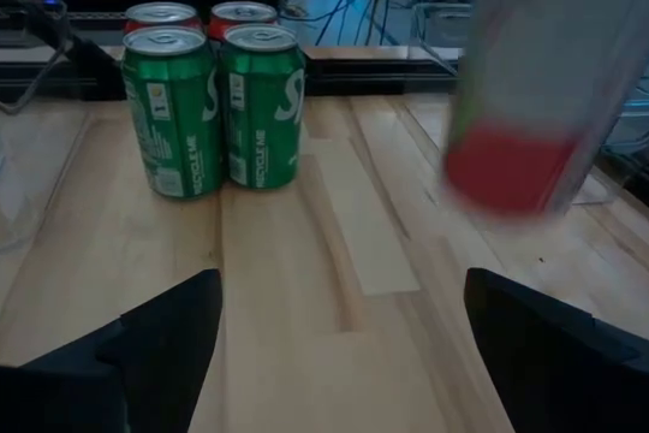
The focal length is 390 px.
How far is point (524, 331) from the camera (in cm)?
7.9
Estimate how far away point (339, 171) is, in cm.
37.2
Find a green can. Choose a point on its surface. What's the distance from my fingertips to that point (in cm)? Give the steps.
Where the fingertips would meet: pixel (335, 285), depth ≈ 10.9 cm
Green can: pixel (167, 65), depth ≈ 25.2 cm
Forward = object depth − fingertip depth = 25.2 − 10.9 = 14.3 cm
Right of the fingertips ≈ -9.5 cm
Down from the fingertips ≈ -11.7 cm
Straight-line distance = √(forward² + right² + down²) = √(14.3² + (-9.5)² + (-11.7)²) = 20.8 cm
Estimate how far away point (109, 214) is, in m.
0.311
